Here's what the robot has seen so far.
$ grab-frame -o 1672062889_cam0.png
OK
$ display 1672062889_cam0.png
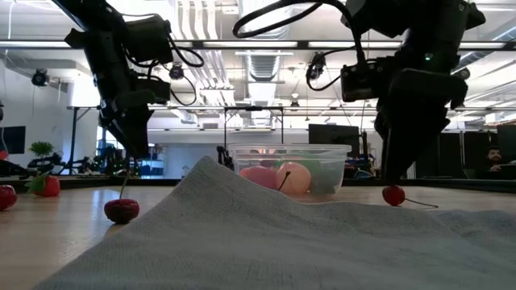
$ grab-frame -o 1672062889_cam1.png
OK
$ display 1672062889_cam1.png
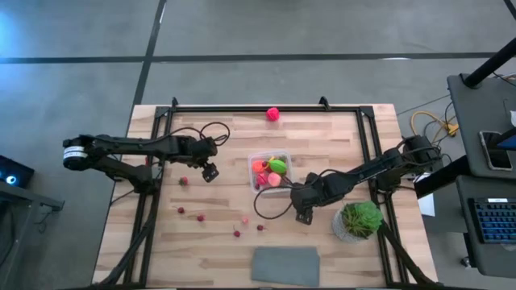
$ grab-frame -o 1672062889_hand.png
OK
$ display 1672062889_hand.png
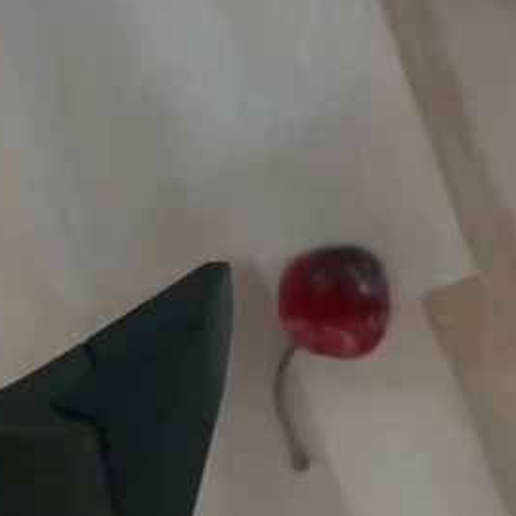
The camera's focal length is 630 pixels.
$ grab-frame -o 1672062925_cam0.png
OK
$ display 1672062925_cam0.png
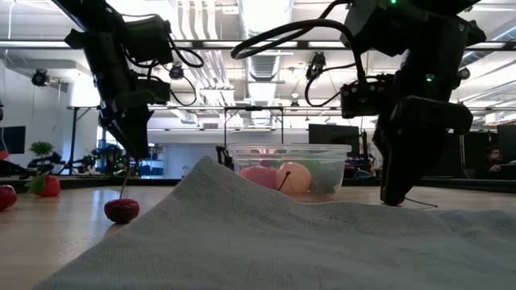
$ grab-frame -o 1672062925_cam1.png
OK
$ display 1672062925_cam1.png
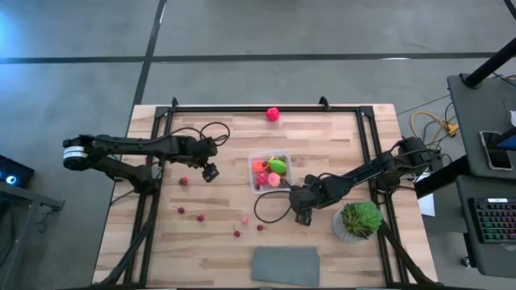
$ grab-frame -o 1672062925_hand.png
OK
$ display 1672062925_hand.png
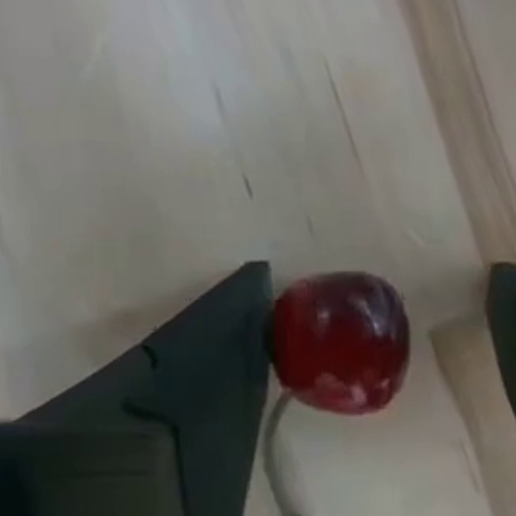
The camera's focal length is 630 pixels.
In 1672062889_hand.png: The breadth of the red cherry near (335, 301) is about 0.023m.
